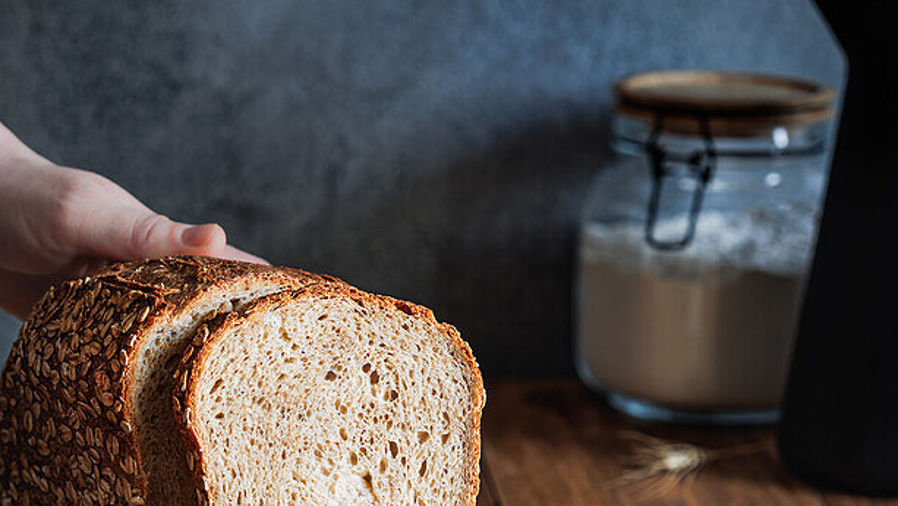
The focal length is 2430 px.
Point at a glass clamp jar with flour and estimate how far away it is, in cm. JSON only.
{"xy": [700, 244], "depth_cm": 98.6}
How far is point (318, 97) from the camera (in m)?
1.09
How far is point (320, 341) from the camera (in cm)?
71.8
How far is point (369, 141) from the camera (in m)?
1.10
